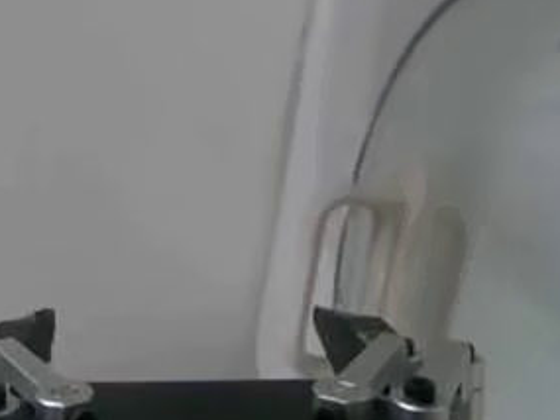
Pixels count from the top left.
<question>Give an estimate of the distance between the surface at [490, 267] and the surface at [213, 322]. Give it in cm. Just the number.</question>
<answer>45.6</answer>
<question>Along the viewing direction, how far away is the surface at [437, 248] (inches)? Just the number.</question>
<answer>13.2</answer>
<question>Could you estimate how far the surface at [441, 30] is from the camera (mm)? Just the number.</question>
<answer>349</answer>
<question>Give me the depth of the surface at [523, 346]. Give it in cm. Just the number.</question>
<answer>26.3</answer>
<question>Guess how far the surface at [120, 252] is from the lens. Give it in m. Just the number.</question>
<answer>0.668</answer>
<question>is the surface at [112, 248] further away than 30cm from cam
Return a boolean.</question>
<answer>True</answer>
